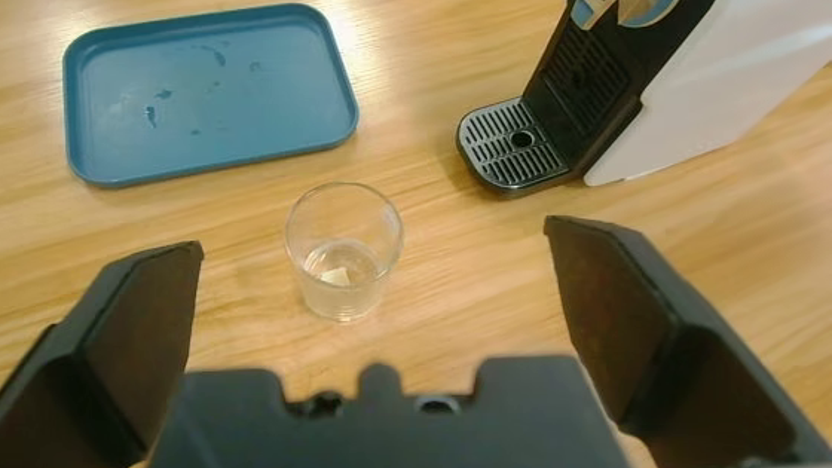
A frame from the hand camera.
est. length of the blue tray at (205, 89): 244 mm.
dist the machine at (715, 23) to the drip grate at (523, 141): 159 mm.
